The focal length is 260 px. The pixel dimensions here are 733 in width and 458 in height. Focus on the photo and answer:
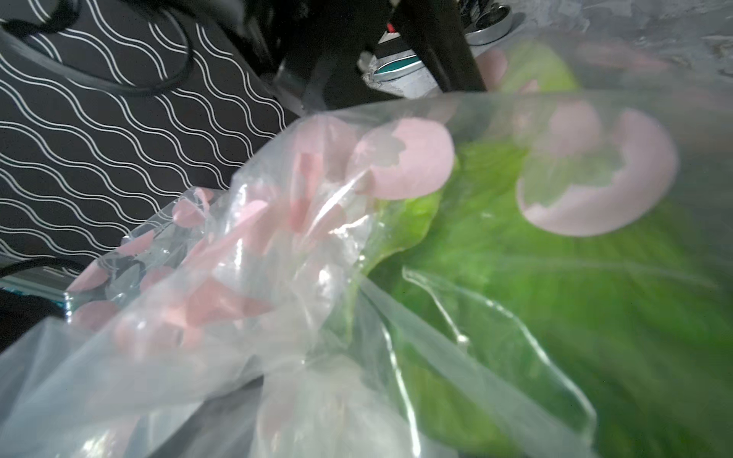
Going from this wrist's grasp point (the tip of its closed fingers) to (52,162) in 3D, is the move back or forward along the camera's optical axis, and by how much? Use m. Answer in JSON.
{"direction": "forward", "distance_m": 0.301}

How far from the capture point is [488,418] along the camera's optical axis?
0.213 ft

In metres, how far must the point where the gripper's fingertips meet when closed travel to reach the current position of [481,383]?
0.047

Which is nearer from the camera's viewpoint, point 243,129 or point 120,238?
point 243,129

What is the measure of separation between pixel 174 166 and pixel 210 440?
0.506 meters

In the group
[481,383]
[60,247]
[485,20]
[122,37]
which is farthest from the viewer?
[60,247]

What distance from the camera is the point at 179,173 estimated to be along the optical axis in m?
0.464

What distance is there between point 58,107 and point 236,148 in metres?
0.230

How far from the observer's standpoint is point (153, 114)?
40.1 centimetres

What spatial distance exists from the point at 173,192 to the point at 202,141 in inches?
4.52

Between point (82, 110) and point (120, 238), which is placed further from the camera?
point (120, 238)

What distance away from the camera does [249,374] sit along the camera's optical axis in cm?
8.4

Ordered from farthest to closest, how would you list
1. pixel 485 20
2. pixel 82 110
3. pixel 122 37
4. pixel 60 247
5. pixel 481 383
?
pixel 60 247 → pixel 82 110 → pixel 122 37 → pixel 485 20 → pixel 481 383

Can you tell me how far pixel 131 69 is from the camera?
36.2 centimetres

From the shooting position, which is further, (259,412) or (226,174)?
(226,174)

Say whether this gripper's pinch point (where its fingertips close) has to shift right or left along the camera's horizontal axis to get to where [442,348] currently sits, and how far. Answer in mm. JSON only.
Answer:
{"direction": "right", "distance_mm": 22}

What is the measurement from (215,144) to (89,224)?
0.892ft

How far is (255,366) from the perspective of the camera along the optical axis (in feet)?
0.273

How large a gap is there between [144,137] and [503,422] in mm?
546

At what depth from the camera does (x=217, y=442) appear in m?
0.065

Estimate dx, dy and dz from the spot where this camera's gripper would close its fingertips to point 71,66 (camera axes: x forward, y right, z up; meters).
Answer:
(0.246, -0.381, 0.247)

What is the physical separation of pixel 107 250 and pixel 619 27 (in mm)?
764

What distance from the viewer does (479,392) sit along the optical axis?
72 mm

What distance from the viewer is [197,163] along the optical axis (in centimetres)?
46.5

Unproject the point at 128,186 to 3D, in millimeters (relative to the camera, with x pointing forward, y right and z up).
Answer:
(450, -398, 61)

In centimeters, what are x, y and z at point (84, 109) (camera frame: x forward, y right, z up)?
(37.1, -39.5, 15.6)

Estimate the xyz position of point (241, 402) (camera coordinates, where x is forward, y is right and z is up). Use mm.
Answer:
(78, -35, -51)
